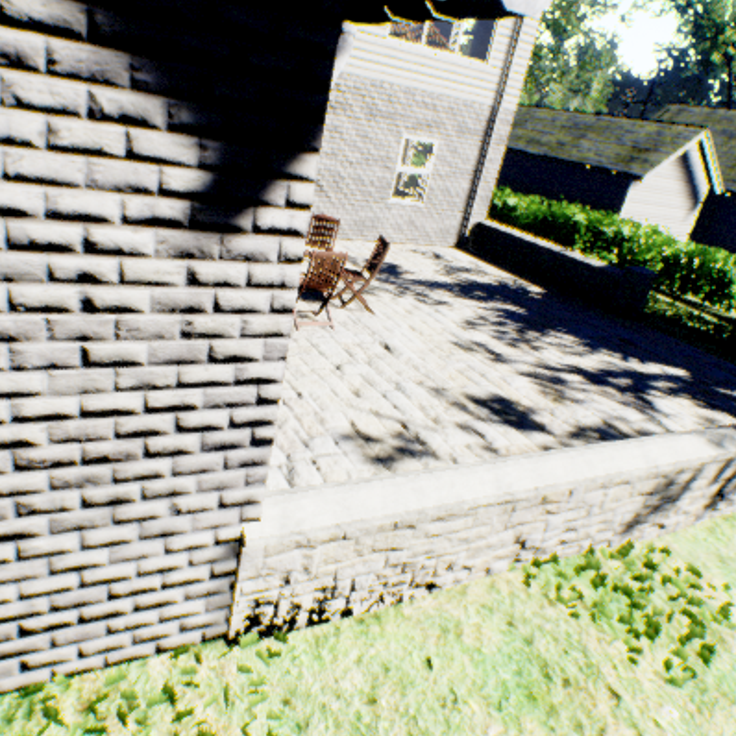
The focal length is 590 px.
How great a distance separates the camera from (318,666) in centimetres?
339

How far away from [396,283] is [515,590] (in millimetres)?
7718

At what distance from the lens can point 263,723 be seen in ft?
9.83

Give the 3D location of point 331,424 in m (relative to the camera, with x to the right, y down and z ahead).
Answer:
(-0.38, 0.55, 5.88)

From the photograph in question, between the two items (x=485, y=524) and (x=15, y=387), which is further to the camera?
(x=485, y=524)

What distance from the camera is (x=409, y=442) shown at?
587 cm

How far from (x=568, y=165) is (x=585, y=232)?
5.89 meters

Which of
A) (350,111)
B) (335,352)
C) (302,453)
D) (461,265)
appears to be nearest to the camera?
(302,453)

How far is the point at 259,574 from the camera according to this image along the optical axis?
3.23 meters

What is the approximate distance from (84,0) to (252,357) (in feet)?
4.79

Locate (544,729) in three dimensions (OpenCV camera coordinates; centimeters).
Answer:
(95, 197, 335)

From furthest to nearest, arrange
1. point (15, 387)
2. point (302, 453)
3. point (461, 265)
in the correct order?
point (461, 265) > point (302, 453) > point (15, 387)

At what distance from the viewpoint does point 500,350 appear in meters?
8.95

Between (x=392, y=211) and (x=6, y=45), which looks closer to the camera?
(x=6, y=45)

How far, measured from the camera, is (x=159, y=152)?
2083 mm

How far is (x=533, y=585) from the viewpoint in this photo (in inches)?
173

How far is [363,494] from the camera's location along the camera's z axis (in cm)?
349

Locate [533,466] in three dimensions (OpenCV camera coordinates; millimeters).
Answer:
(1134, 682, 4216)

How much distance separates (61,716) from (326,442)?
10.3ft

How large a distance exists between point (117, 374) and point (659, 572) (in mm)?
4511

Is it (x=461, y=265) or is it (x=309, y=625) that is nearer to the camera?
(x=309, y=625)

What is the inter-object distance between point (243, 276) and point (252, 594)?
1829 millimetres

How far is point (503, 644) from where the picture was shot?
12.6 ft
